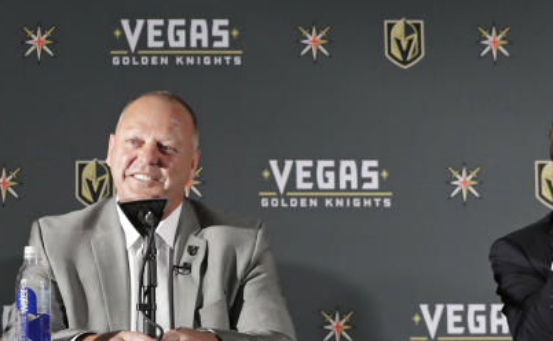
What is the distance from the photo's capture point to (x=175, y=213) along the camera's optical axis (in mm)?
3015

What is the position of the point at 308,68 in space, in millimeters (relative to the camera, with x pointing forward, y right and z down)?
(3621, 93, -301)

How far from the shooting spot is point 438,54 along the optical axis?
3.67 meters

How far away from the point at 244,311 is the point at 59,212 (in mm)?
859

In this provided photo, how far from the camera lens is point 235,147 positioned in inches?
140

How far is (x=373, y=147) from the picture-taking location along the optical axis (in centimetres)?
360

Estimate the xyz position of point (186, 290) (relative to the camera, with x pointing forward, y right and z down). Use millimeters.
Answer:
(2894, -214, 287)

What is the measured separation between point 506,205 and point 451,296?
310 mm

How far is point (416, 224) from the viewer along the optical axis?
357 cm

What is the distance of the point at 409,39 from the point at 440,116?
249 millimetres

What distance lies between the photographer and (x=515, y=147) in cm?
363

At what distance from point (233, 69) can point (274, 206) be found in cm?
42

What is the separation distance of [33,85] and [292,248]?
892 millimetres

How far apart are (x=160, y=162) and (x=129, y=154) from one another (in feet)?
0.26

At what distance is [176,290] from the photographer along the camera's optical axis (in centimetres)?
289

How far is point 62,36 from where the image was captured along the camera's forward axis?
3572 millimetres

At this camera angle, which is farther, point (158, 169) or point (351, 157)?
point (351, 157)

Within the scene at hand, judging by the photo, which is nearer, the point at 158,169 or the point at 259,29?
the point at 158,169

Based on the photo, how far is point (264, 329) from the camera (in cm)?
279

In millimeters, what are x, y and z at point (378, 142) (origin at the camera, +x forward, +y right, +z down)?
(3602, 297, -81)
